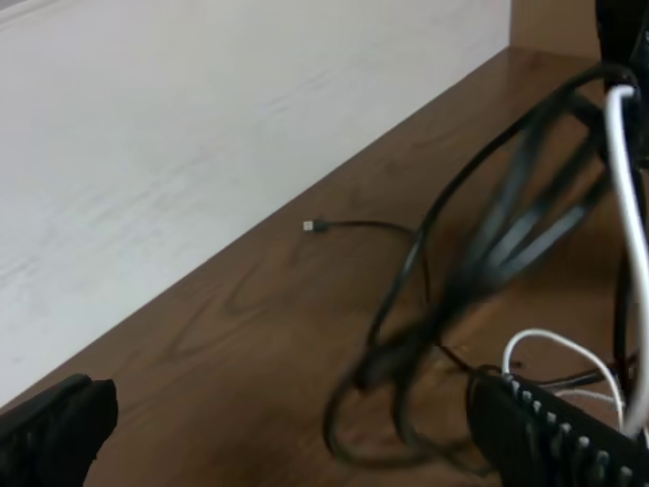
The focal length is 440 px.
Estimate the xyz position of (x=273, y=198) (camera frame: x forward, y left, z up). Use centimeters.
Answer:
(66.3, 7.8, 6.9)

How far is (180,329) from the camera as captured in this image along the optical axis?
537 mm

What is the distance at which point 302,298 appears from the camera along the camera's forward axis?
540mm

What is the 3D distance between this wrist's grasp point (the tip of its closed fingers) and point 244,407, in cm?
38.3

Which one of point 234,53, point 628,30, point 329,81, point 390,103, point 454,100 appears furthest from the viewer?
point 454,100

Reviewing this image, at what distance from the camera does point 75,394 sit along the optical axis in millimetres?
77

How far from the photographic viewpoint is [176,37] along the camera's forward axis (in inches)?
18.59

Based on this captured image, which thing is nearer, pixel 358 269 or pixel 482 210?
pixel 358 269

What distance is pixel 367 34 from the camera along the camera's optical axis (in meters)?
0.664

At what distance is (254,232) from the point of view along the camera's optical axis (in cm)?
65.0

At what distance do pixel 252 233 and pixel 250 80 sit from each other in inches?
8.44

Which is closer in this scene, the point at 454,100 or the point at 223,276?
the point at 223,276

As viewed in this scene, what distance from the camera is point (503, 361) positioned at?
434 mm

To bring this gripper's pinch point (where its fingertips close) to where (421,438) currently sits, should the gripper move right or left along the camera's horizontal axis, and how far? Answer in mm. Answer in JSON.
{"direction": "right", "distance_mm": 92}

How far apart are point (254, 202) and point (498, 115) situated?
0.440 metres

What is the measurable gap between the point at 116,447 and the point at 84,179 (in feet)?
0.936

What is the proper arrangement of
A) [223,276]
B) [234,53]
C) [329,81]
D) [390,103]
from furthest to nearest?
1. [390,103]
2. [329,81]
3. [223,276]
4. [234,53]

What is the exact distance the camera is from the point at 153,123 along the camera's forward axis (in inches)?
19.37

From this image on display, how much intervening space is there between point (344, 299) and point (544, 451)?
0.458m

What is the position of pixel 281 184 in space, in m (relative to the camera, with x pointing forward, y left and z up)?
(0.664, 0.065, 0.089)

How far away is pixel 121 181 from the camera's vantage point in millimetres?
491

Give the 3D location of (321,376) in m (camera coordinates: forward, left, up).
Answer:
(0.457, 0.004, -0.138)

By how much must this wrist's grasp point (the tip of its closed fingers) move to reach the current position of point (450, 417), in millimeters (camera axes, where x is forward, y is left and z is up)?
(309, -121, -124)

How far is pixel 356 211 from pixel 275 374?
0.273m

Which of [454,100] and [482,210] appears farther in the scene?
[454,100]

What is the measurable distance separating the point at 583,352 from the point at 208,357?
384 millimetres

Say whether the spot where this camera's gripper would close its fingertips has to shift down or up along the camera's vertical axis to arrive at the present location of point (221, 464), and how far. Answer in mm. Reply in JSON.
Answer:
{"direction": "down", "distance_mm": 174}
